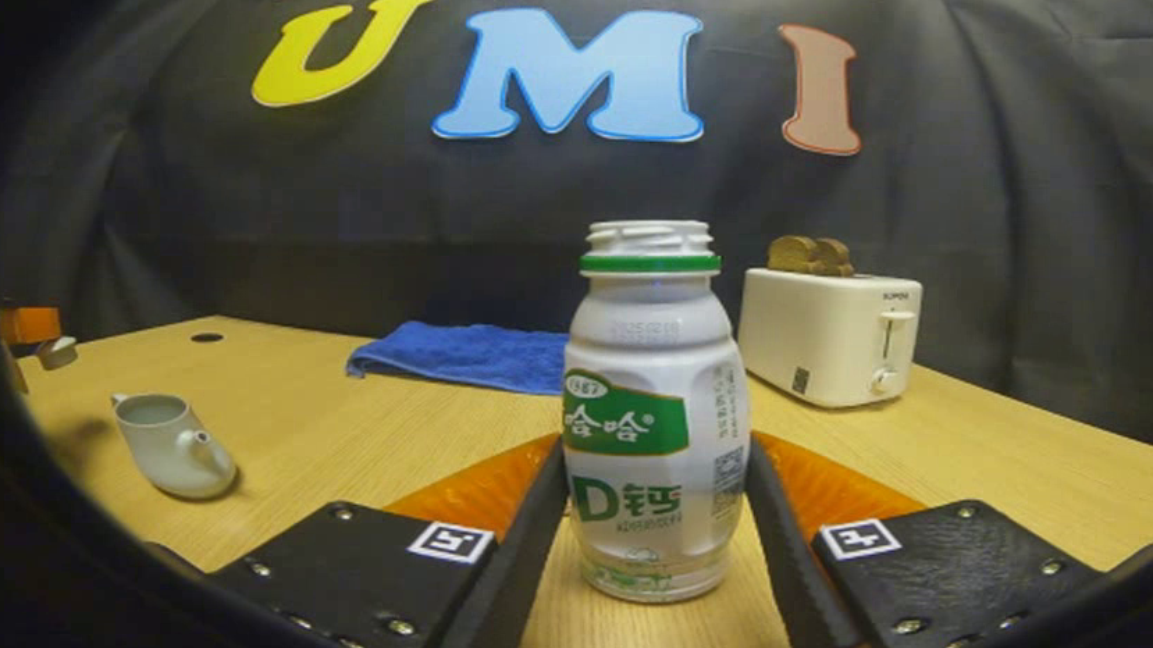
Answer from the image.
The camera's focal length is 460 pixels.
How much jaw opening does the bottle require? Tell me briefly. About 5.2 cm across.
